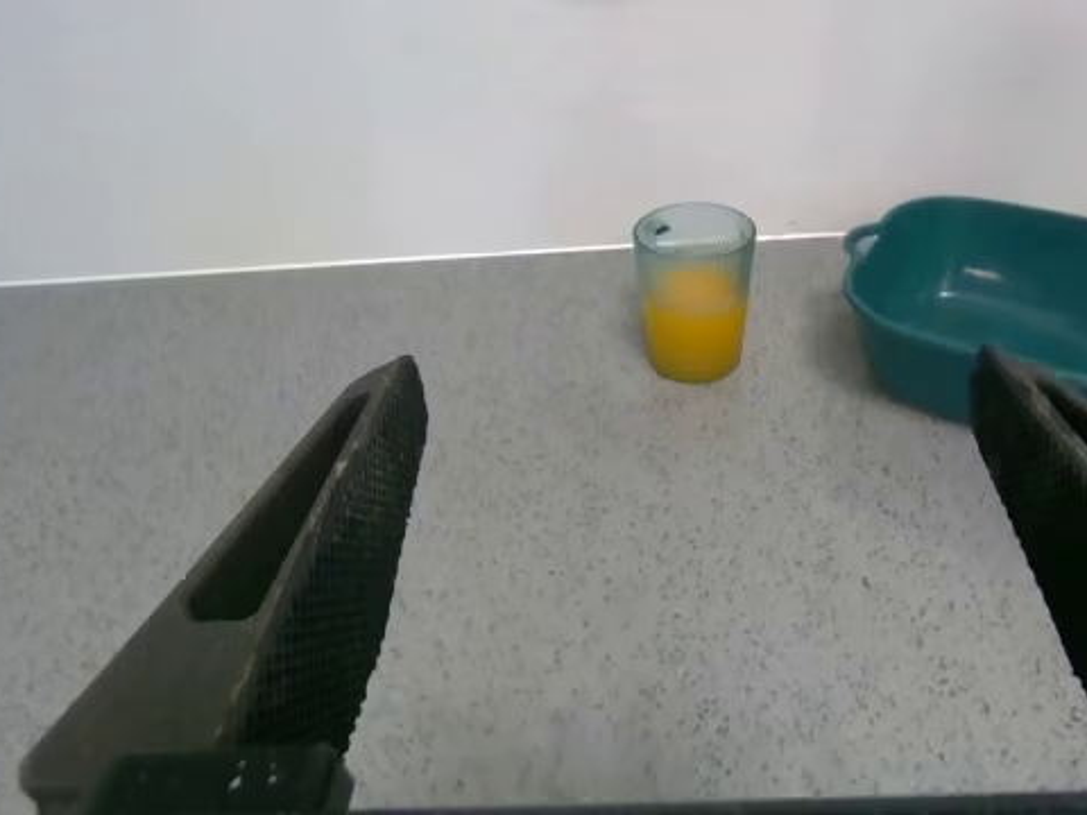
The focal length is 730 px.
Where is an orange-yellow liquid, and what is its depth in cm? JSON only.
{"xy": [694, 309], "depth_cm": 50.1}
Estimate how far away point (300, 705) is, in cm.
7.7
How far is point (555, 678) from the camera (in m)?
0.369
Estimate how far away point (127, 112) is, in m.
0.624
